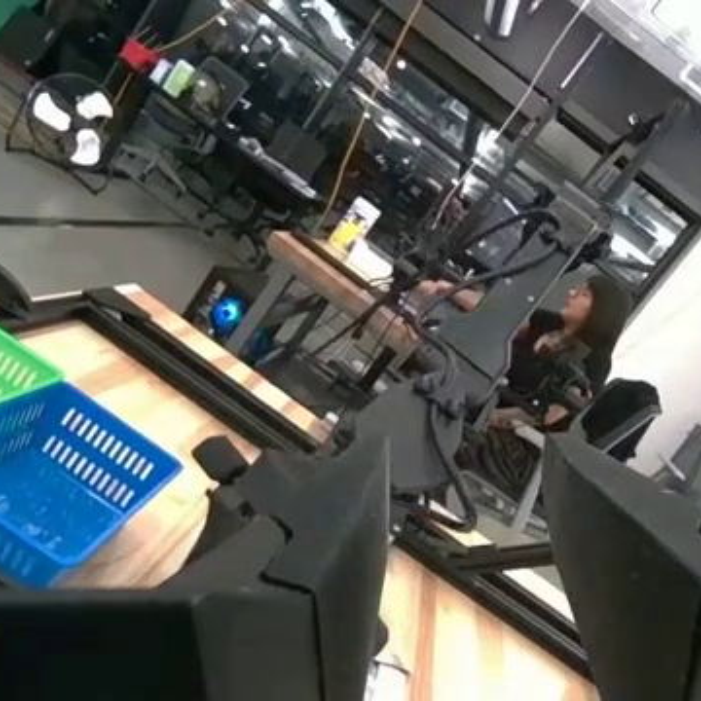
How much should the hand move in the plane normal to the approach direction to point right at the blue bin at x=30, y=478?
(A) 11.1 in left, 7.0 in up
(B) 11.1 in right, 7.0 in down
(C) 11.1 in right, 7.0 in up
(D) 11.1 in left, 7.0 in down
D
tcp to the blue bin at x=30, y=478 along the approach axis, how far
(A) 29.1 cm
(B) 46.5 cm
A
